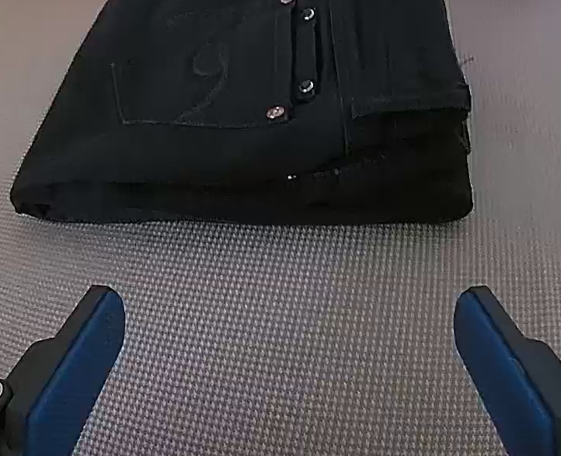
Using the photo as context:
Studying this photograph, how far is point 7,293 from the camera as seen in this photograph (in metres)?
0.237

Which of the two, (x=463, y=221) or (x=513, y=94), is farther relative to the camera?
(x=513, y=94)

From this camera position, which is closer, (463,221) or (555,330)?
(555,330)

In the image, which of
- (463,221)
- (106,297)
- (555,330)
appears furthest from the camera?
(463,221)

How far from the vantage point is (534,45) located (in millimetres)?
299

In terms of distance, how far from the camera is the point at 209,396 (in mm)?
199

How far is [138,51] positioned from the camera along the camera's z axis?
0.986 ft

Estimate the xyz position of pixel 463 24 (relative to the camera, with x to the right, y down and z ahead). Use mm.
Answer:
(139, -150, 319)

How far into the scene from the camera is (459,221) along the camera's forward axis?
23.1 centimetres

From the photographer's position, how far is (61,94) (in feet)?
0.920

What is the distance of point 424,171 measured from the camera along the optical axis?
0.214 m

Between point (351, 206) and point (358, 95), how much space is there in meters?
0.053

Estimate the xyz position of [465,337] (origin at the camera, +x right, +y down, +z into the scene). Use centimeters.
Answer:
(4.4, 2.7, 10.7)

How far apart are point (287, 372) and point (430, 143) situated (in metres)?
0.120

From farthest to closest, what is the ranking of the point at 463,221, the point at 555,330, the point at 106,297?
the point at 463,221 → the point at 555,330 → the point at 106,297

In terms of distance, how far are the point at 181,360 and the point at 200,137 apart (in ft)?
0.365

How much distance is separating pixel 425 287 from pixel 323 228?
5.9cm

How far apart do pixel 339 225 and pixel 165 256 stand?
8.9 centimetres

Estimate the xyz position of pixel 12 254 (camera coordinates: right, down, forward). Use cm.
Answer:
(-15.7, 2.0, 25.1)

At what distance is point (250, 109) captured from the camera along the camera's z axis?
0.815 ft

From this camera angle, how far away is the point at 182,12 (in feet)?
1.015

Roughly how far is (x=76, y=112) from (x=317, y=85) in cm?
14.9

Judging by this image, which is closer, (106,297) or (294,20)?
(106,297)
